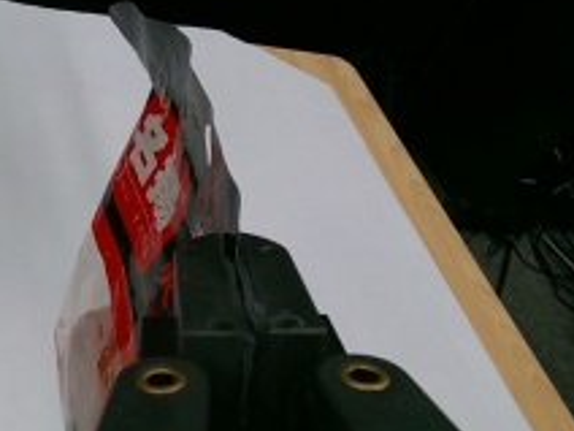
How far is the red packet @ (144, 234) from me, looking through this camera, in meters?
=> approx. 0.146 meters
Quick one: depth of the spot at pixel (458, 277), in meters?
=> approx. 0.548 meters
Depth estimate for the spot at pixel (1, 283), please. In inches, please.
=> approx. 12.6 inches
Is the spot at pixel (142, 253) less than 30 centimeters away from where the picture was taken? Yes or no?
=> yes
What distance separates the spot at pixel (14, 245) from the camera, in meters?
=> approx. 0.340 meters
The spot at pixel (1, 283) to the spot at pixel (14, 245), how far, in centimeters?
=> approx. 2.9 centimeters
